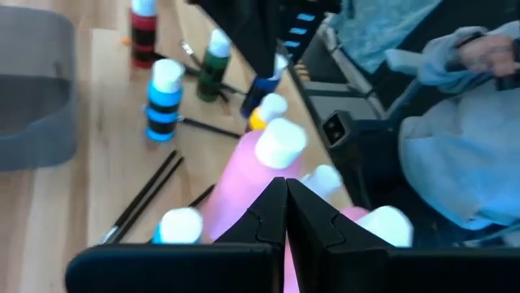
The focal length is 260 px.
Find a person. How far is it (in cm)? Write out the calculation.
Location: (462, 123)
Edge pixels: (459, 28), (459, 225)
Size in pixels = 225 − 28 = 197 px
Physical size ≈ 49.1 cm
Distance = focal length × physical size / size in pixels = 260 × 49.1 / 197 = 64.8 cm
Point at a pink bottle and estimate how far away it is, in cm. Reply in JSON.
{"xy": [264, 159], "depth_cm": 17.1}
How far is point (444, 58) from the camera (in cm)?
64.8
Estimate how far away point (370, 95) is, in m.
2.13
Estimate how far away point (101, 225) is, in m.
0.25
